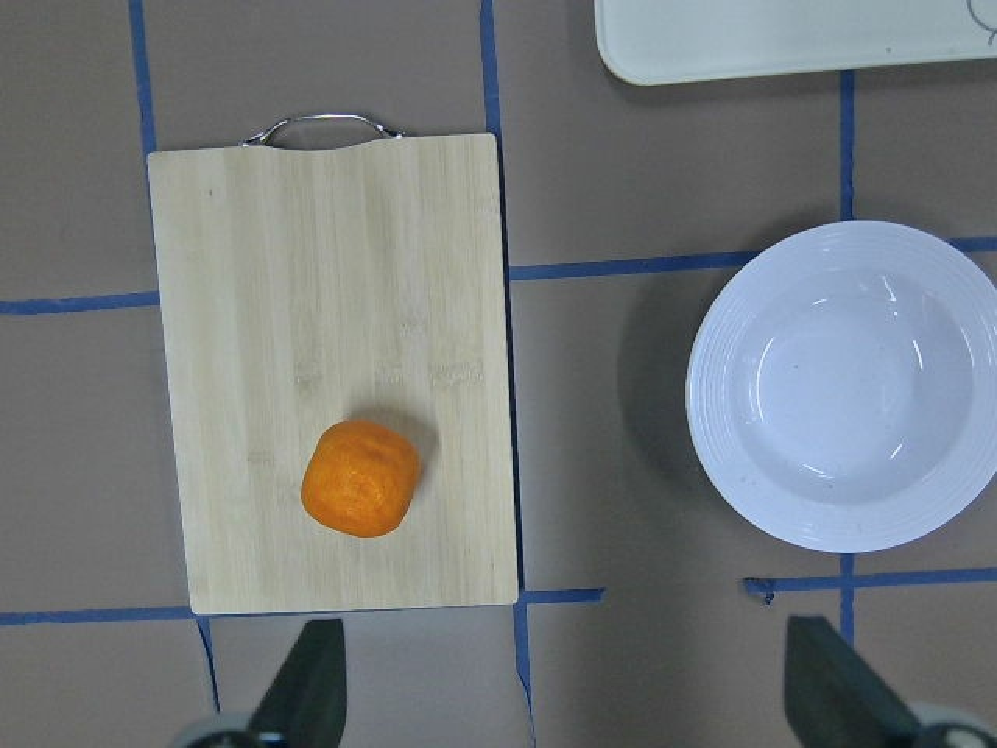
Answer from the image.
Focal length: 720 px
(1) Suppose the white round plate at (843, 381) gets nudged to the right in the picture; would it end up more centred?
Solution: No.
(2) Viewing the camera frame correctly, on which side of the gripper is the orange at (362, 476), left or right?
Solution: Left.
